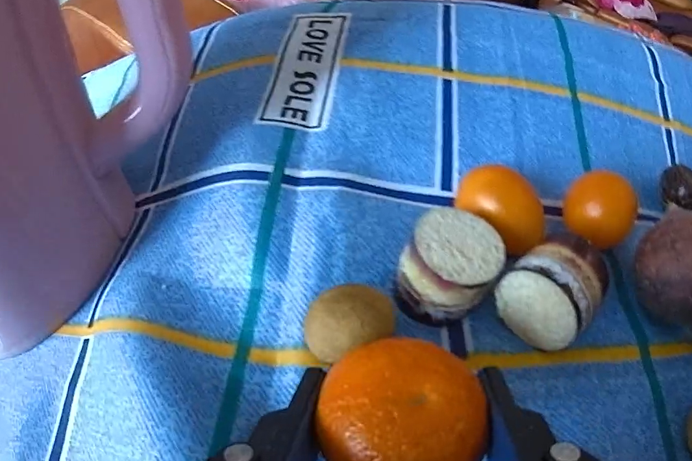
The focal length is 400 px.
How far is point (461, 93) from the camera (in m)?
0.197
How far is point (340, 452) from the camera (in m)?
0.085
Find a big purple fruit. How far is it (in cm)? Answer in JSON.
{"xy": [685, 266], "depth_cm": 12.0}
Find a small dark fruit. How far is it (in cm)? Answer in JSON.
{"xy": [685, 189], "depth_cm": 17.5}
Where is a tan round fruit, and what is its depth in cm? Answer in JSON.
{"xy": [347, 321], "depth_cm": 12.1}
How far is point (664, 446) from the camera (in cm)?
11.3
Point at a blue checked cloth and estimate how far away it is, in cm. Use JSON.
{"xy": [87, 417], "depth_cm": 10.7}
